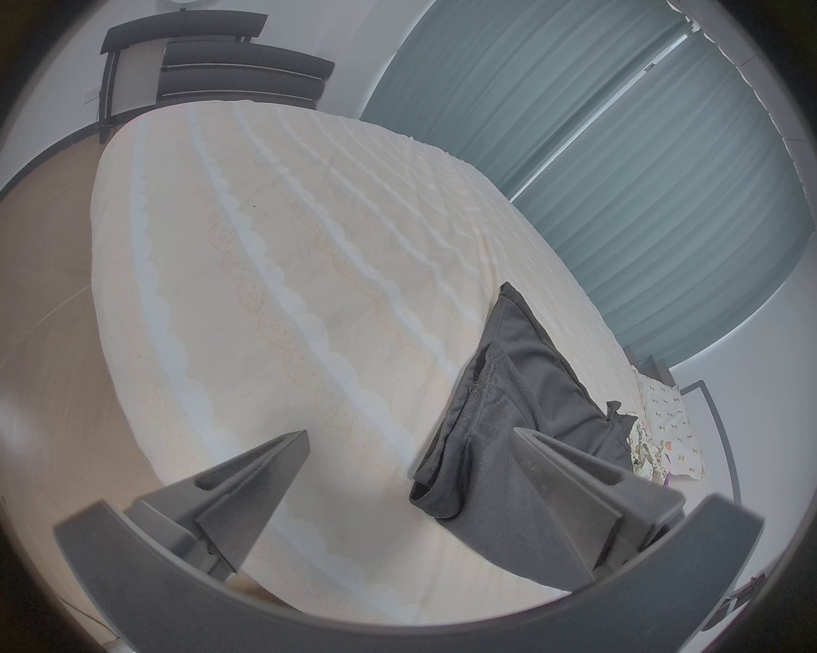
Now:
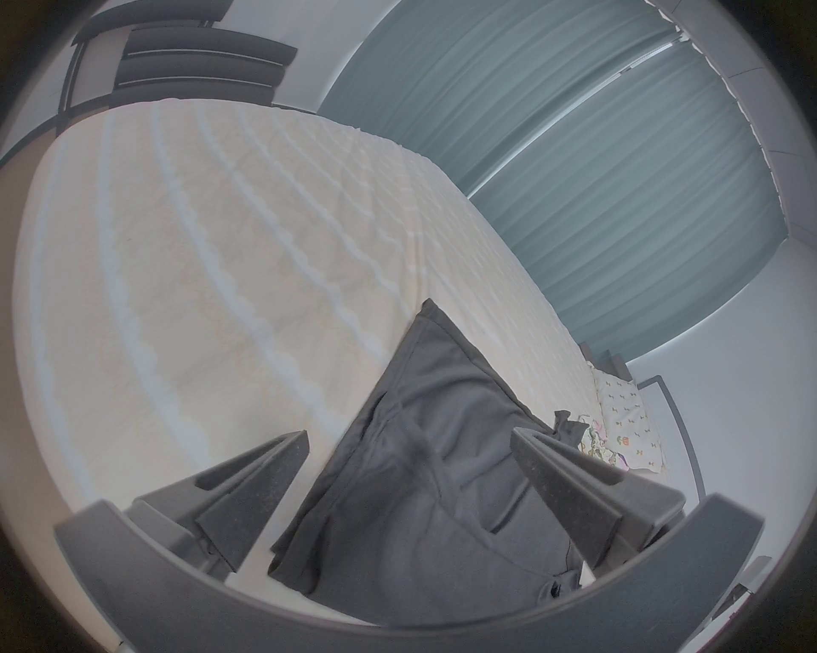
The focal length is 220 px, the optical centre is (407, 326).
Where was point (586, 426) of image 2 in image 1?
[635, 420]
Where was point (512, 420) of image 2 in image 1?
[574, 397]
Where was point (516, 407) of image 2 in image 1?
[577, 387]
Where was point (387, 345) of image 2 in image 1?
[479, 316]
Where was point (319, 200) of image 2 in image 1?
[403, 197]
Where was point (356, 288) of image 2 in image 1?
[449, 269]
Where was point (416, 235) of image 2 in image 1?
[482, 231]
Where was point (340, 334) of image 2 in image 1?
[445, 302]
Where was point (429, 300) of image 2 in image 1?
[507, 283]
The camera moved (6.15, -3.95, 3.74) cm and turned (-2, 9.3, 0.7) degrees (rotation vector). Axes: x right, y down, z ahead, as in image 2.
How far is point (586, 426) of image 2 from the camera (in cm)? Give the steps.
In image 1: (635, 420)
Lens distortion: too large to triangulate
Depth by eye ≈ 42.2 cm
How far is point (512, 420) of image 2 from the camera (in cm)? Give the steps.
In image 1: (574, 397)
Lens distortion: too large to triangulate
Depth by eye ≈ 28.6 cm
